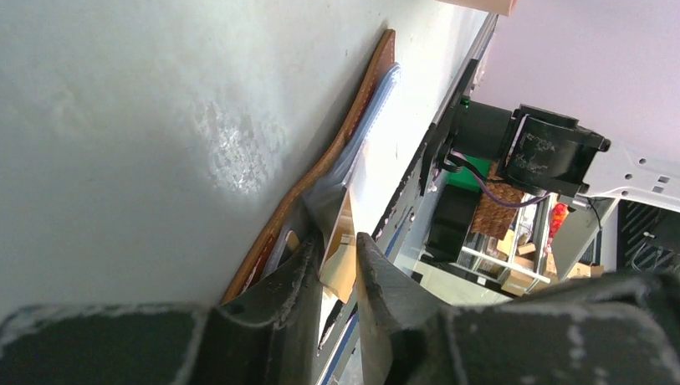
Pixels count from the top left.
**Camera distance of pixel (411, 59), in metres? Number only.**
0.200

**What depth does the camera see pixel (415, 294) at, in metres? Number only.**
0.082

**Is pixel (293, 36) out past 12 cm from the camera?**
No.

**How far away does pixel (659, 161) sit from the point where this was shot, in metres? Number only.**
0.350

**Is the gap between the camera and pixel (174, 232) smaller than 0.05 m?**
No.

